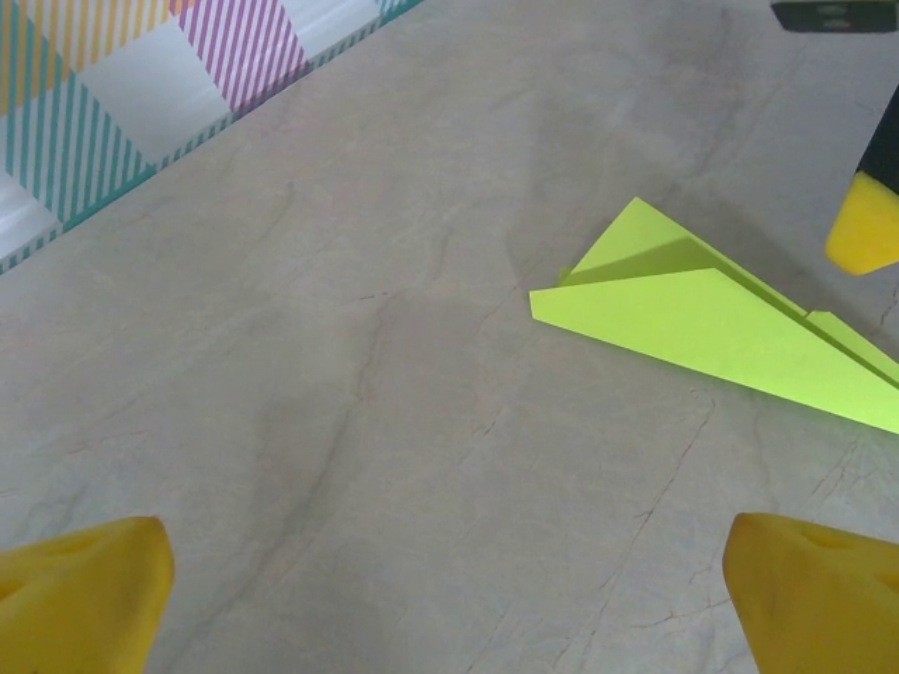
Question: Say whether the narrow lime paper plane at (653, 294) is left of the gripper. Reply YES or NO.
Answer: NO

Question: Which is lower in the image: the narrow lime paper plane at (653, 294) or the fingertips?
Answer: the fingertips

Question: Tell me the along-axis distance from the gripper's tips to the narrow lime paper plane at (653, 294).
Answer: about 16.7 centimetres

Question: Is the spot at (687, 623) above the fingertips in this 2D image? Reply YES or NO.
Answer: NO

